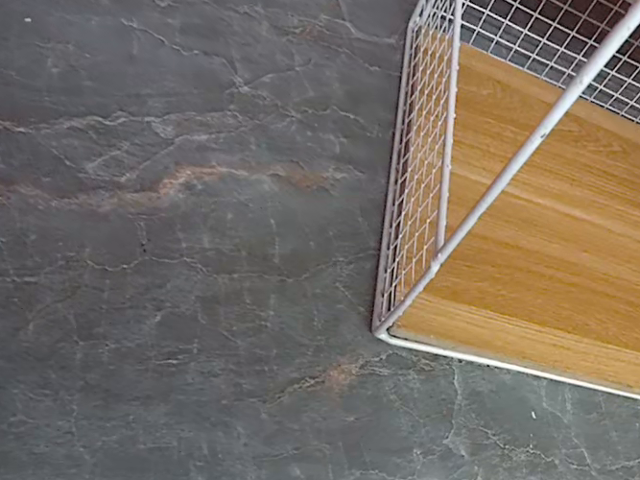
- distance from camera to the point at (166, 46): 38.0 cm
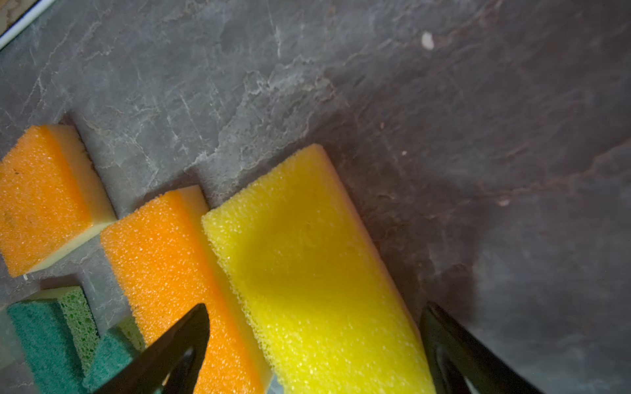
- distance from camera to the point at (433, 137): 9.0 cm
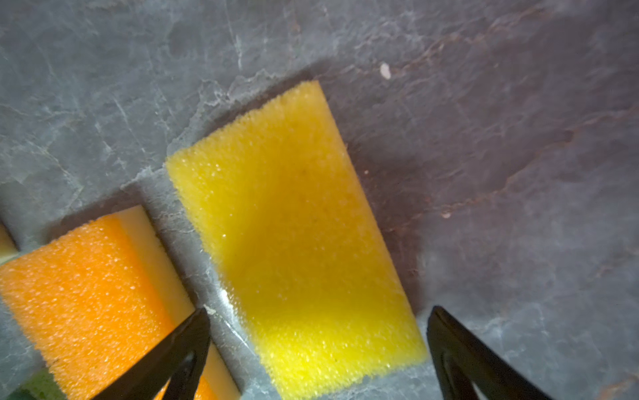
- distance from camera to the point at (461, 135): 9.6 cm
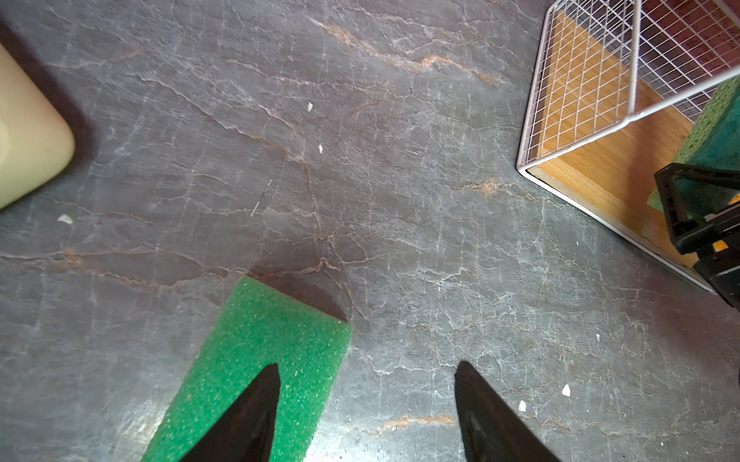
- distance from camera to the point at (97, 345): 12.7 cm
